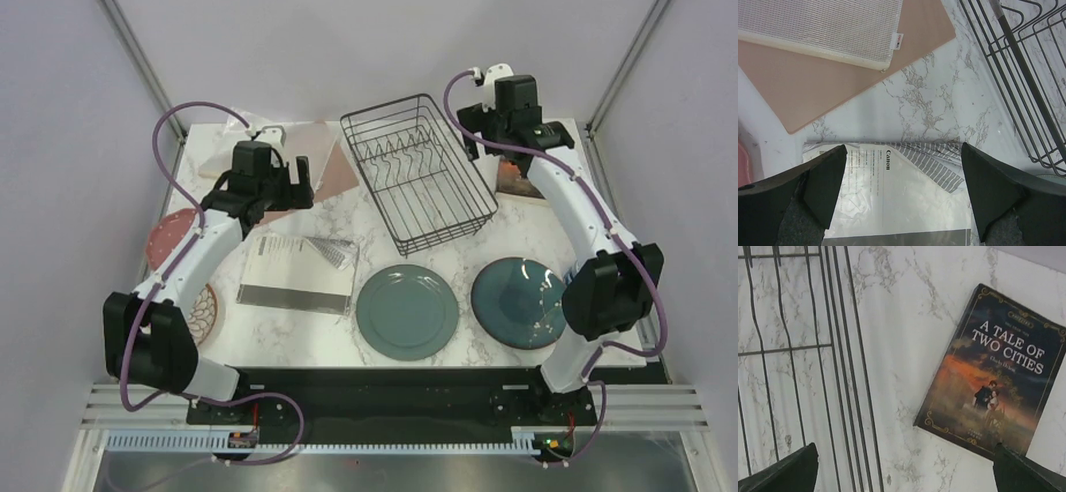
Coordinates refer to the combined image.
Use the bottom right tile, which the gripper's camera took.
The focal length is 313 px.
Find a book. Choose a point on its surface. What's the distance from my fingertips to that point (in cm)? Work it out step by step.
Where the fingertips would meet: at (904, 452), depth ~ 14.9 cm
Book: at (993, 371), depth ~ 40.4 cm
Ahead = object depth - fingertip depth = 40.4 - 14.9 = 25.5 cm
Right of the fingertips ~ 11.3 cm
Down from the fingertips ~ -6.8 cm
Total distance = sqrt(ahead**2 + right**2 + down**2) = sqrt(25.5**2 + 11.3**2 + (-6.8)**2) = 28.7 cm
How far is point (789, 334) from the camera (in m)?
0.371
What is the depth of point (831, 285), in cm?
38.3
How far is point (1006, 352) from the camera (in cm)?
40.9
